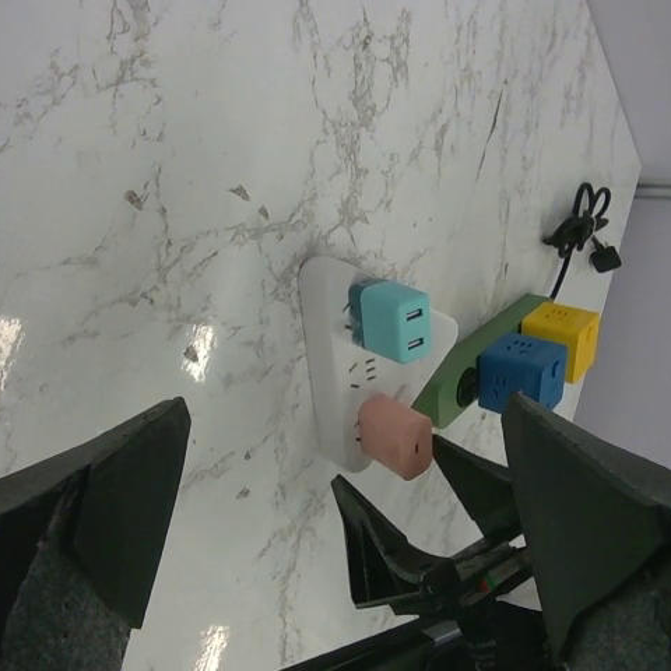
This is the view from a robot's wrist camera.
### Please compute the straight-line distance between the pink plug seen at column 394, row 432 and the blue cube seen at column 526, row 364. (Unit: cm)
18

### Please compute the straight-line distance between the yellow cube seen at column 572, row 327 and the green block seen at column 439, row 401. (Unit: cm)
17

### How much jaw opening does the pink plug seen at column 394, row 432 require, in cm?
4

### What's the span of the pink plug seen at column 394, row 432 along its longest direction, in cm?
6

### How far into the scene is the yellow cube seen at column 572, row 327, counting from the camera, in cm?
53

